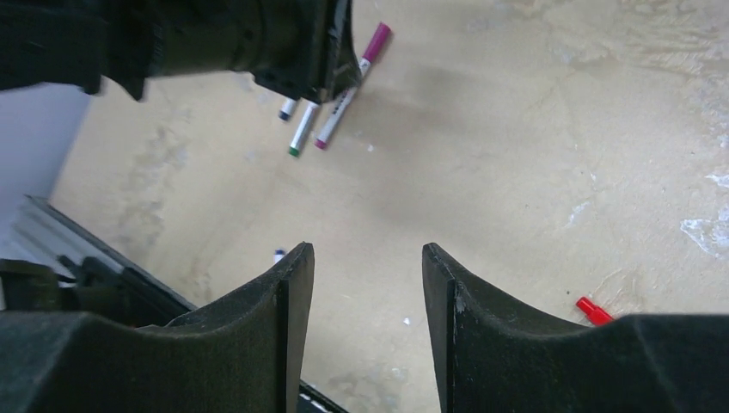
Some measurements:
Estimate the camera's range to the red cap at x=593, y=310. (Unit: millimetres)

About 262 mm from the camera.

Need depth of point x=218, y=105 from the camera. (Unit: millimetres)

About 453 mm from the camera.

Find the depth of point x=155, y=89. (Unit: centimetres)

50.7 cm.

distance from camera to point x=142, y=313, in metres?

Around 0.431 m.

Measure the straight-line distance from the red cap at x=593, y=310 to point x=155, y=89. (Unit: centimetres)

About 56.9 cm, straight-line.

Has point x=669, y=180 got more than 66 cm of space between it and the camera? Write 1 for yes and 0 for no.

0

